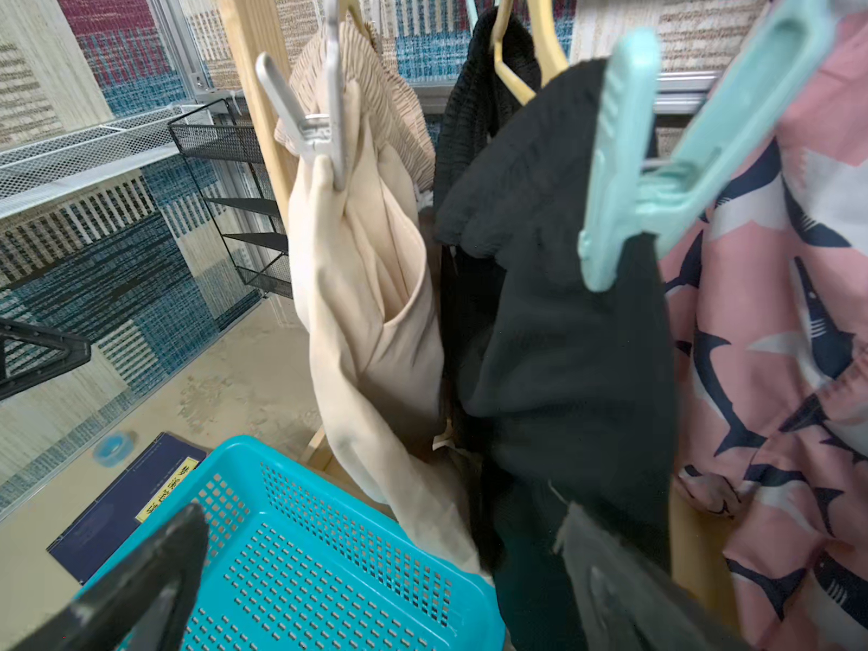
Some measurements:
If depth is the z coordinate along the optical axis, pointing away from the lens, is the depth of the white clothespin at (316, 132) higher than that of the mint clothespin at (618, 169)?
Yes
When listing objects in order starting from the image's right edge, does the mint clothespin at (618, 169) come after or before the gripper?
Before
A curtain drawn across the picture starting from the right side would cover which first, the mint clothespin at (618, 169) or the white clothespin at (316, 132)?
The mint clothespin
